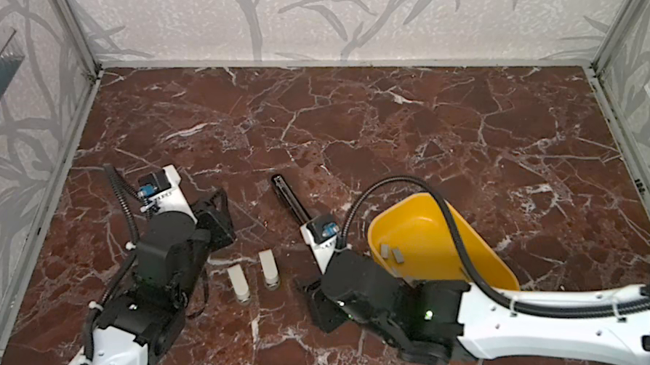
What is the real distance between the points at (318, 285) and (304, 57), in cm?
66.5
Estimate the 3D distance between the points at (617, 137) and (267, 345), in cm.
84.0
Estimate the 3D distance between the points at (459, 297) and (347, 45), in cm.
76.8
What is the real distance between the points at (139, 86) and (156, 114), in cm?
9.8
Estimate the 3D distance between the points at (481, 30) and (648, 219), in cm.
51.0
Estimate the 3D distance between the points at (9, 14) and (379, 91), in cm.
74.2
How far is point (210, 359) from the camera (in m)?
0.836
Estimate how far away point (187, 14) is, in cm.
117.2
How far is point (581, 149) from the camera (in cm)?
109.7
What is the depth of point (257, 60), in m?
1.281
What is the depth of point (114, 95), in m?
1.184
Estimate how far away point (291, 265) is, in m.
0.927
